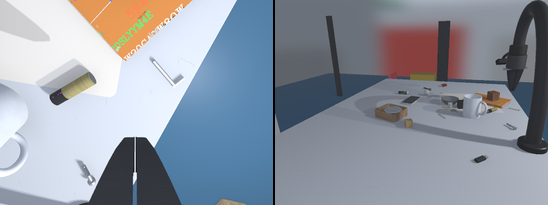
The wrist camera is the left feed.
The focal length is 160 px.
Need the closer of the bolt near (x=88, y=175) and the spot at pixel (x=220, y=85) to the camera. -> the bolt near (x=88, y=175)
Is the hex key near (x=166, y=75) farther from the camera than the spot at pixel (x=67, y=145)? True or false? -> false
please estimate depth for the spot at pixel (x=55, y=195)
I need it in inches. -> 13.3 in
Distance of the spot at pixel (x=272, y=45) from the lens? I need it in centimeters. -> 101.1 cm
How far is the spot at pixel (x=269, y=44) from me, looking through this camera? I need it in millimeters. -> 1008 mm
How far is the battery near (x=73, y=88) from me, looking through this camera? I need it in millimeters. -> 213 mm
